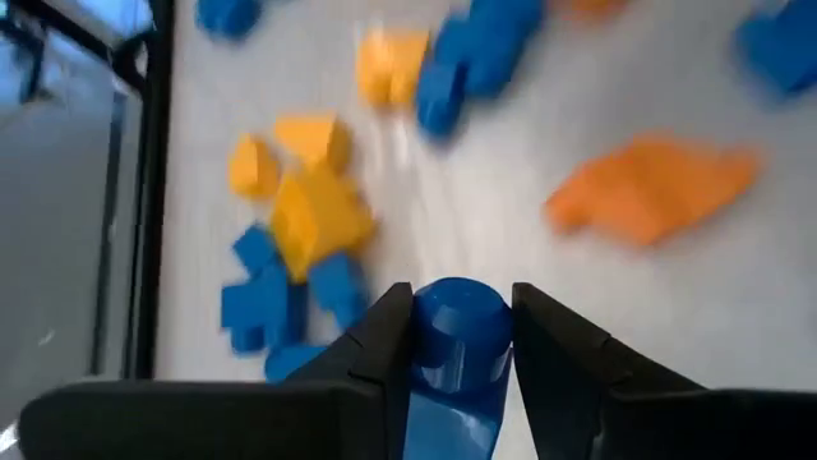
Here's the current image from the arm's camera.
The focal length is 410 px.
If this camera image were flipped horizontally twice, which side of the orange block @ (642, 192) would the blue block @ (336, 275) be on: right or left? Left
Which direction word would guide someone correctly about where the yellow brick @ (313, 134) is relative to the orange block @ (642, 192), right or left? Left
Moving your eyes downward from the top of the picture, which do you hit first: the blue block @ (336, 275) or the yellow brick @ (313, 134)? The yellow brick
